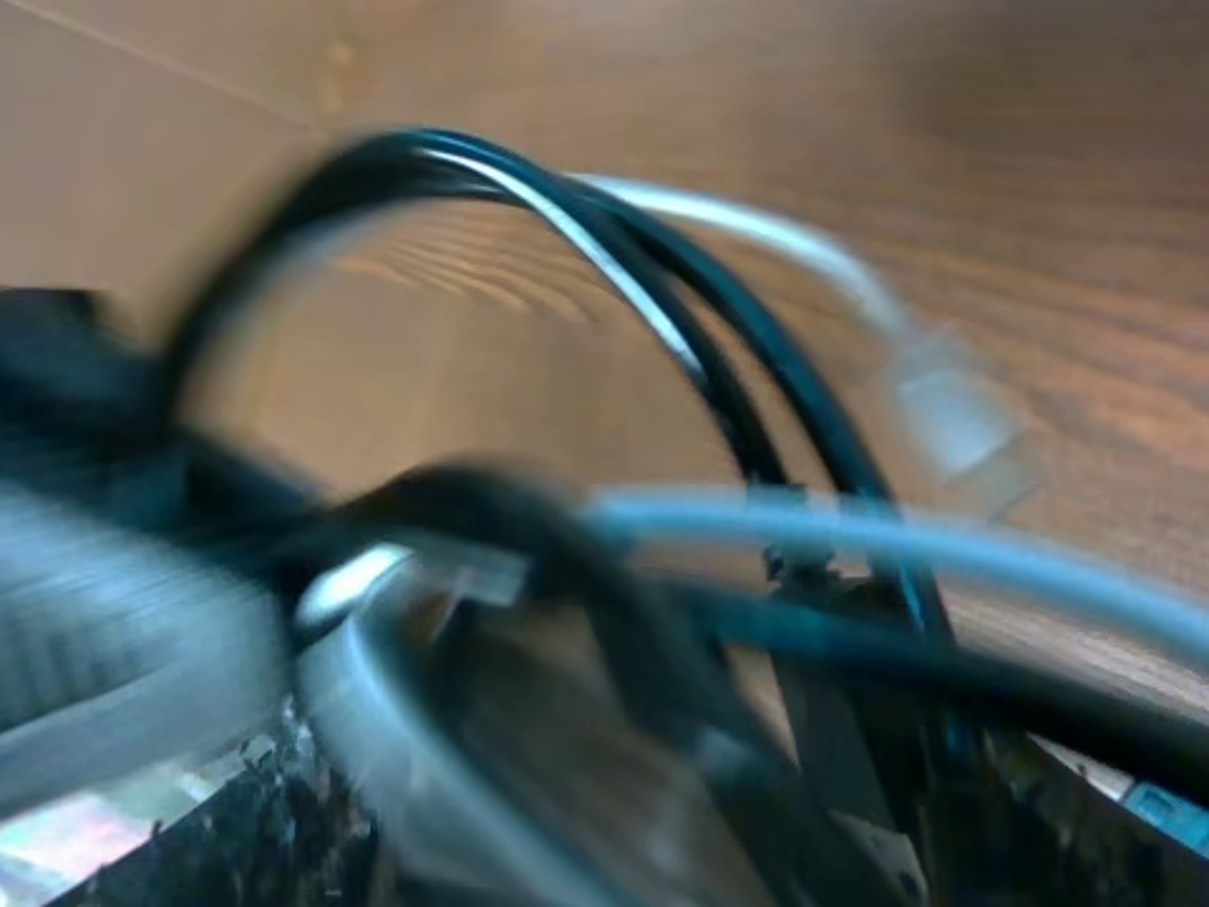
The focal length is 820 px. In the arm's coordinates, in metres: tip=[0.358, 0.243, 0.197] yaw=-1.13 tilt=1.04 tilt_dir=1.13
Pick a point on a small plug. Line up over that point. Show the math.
Small plug: pixel (953, 416)
Spot straight below the gripper: (1159, 724)
Gap right in the picture ~ -0.045 m
Gap up in the picture ~ 0.101 m
Picture right, in the arm's axes = (cos(yaw), sin(yaw)) = (cos(-1.13), sin(-1.13)) = (0.427, -0.904)
Picture up, in the arm's axes = (-sin(yaw), cos(yaw)) = (0.904, 0.427)
Move = gap right * picture right + gap up * picture up = -0.045 * (0.427, -0.904) + 0.101 * (0.904, 0.427) = (0.072, 0.084) m
New position = tip + move = (0.358, 0.243) + (0.072, 0.084) = (0.430, 0.327) m
Distance to move = sqrt(0.072**2 + 0.084**2) = 0.111 m
Lined up already (within 0.02 m)? 0.111 >= 0.02, so no
